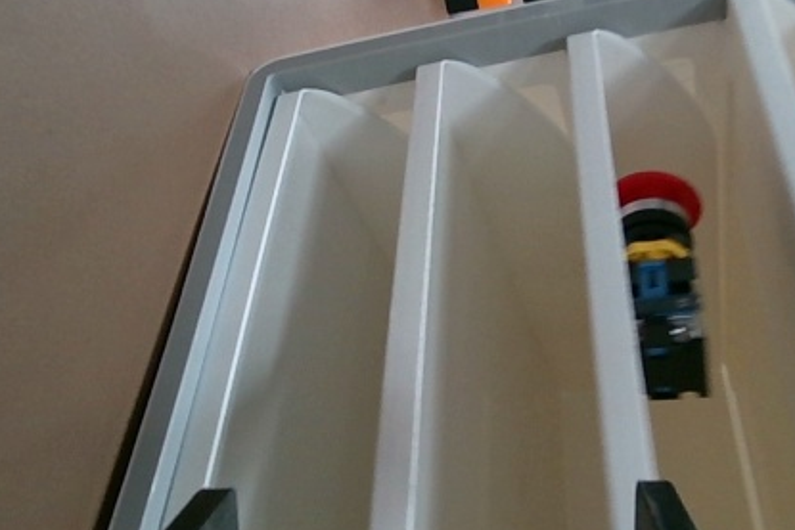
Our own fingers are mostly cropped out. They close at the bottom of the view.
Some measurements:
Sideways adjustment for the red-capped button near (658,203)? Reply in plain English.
I need to move sideways to line up with the red-capped button near (658,203), and the move is 3 in to the right.
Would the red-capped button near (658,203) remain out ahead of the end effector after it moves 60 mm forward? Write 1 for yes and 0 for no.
1
